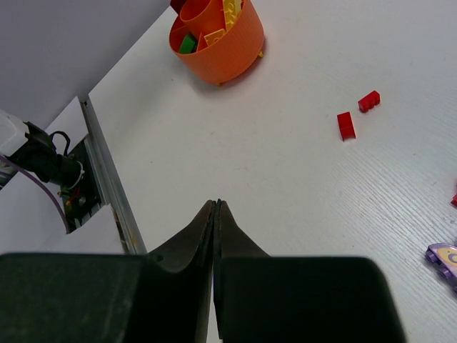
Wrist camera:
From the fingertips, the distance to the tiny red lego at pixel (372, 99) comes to 29.0 centimetres.
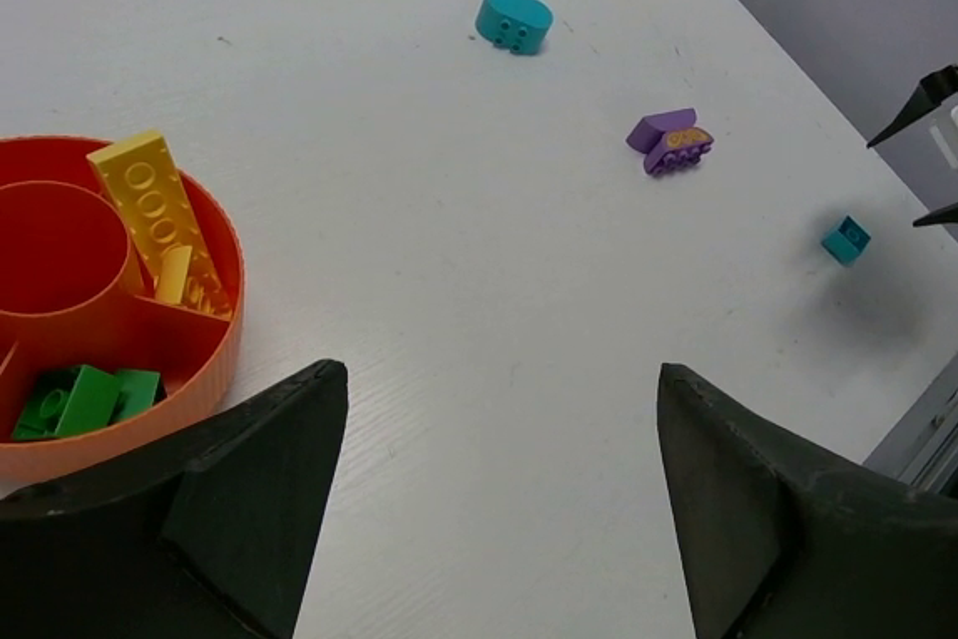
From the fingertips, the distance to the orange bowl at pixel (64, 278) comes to 27.3 centimetres.
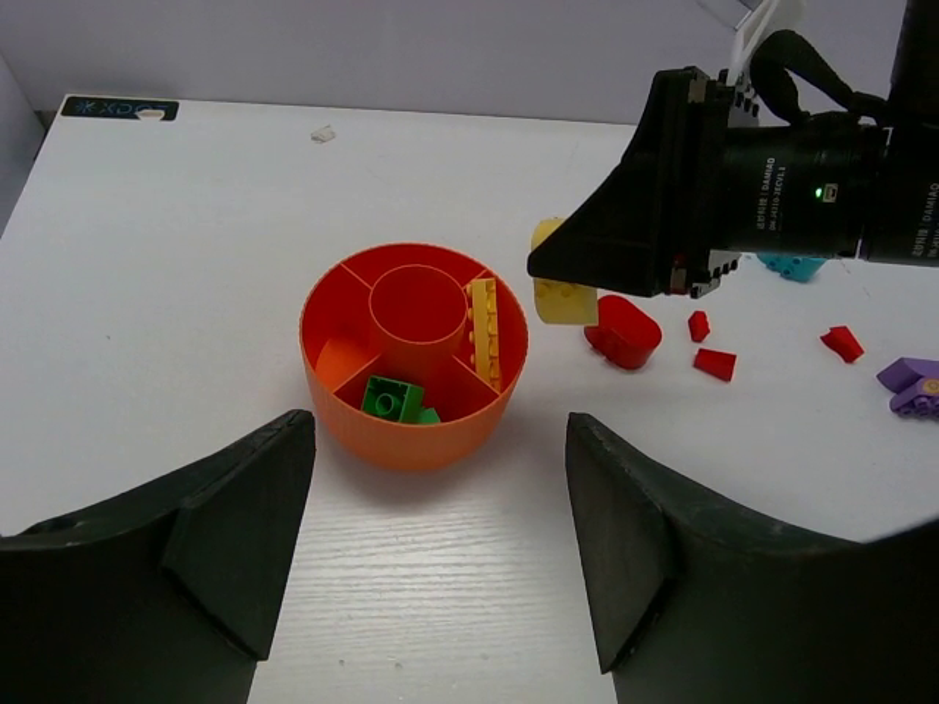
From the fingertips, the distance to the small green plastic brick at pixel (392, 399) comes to 21.2 centimetres.
